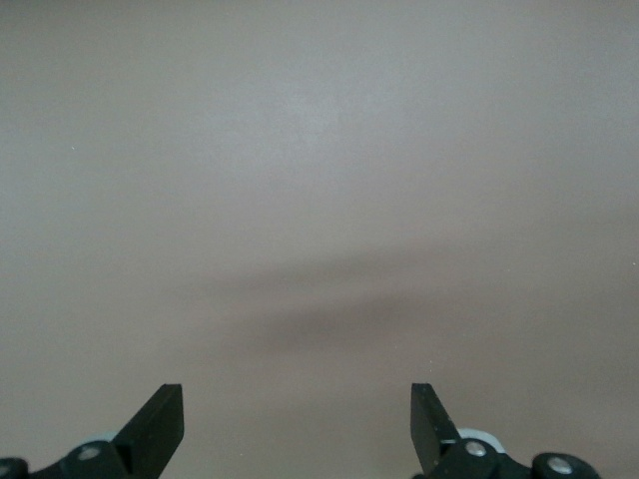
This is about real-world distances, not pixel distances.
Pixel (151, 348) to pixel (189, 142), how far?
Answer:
0.320 m
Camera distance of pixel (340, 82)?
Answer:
0.535 m
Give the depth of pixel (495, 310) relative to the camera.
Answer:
0.591 m
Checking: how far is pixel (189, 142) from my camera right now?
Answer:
0.547 m
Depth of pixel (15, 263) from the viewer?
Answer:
0.573 m
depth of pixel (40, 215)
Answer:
0.562 m
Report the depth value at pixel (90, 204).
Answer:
0.560 m
